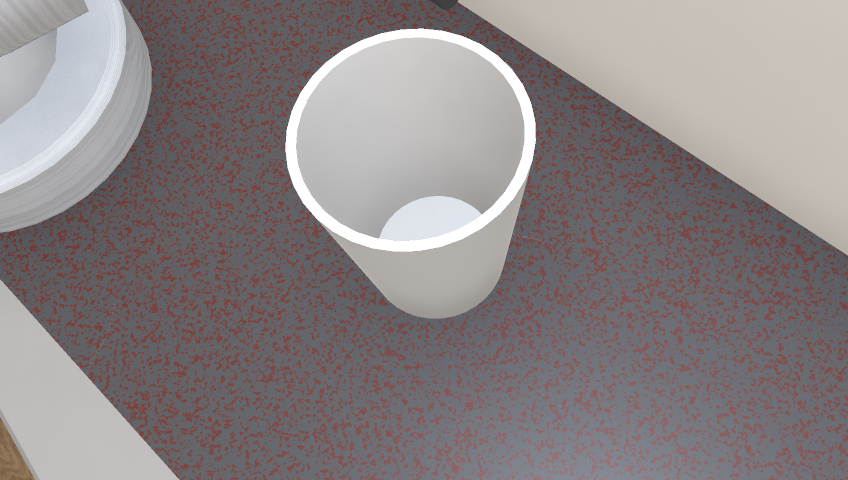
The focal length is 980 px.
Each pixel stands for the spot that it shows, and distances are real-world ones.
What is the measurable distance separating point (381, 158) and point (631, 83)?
3.53 inches

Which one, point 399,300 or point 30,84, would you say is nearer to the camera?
point 399,300

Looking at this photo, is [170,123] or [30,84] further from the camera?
[170,123]

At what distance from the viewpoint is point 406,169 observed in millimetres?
338

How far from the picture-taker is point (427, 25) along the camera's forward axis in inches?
15.31

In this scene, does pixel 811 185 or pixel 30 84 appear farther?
pixel 30 84

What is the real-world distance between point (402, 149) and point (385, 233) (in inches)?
1.49

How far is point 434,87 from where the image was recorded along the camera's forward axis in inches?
11.80

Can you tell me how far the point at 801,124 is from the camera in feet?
0.939

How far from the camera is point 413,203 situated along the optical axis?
0.355 m

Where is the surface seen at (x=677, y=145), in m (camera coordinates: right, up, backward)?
(0.093, 0.035, -0.358)

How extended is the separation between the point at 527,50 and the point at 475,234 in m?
0.144

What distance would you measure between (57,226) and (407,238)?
13.5cm

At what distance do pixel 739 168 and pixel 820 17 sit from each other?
8.9cm

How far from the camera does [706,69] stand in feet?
0.978

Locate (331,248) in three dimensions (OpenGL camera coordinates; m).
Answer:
(-0.034, -0.003, -0.356)

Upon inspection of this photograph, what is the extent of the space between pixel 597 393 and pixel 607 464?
0.023m

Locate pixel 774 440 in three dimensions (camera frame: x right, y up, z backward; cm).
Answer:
(11.3, -6.5, -31.5)

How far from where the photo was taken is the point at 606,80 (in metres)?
0.345

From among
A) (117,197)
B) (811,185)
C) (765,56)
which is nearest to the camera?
(765,56)

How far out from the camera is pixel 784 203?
326 mm

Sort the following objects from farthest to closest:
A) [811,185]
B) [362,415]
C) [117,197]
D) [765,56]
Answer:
[117,197] > [362,415] > [811,185] > [765,56]

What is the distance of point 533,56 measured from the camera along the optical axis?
379 millimetres
